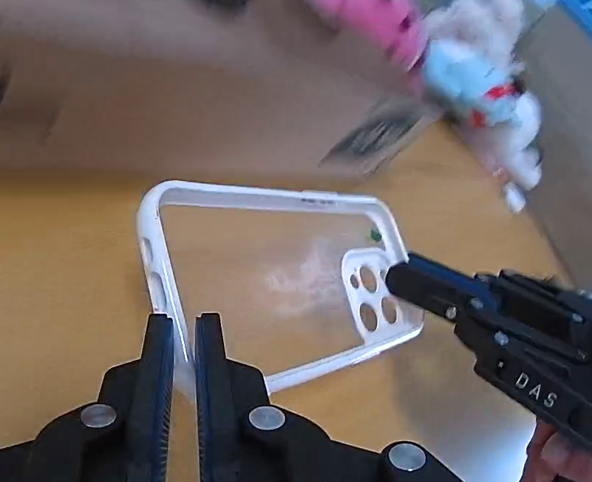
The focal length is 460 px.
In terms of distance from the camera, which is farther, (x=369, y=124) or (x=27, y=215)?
(x=369, y=124)

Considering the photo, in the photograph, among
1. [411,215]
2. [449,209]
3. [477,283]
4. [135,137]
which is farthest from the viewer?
[449,209]

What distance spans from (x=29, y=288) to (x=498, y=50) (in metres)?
0.809

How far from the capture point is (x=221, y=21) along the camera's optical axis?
0.376m

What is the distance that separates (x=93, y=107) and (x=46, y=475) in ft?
0.410

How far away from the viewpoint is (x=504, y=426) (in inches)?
12.73

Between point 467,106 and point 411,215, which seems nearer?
point 411,215

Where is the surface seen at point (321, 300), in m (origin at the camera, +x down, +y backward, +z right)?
(0.029, -0.227, 0.013)

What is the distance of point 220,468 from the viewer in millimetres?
70

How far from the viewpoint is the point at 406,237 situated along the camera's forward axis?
14.77 inches

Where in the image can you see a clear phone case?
[262, 265]

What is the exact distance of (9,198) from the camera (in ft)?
0.528

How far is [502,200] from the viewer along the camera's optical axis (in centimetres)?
69.4

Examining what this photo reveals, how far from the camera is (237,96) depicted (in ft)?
0.579

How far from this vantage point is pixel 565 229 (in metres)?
0.782

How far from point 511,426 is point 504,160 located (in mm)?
539

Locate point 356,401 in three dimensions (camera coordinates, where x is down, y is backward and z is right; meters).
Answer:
(0.085, -0.232, 0.035)

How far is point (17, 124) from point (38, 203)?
50mm
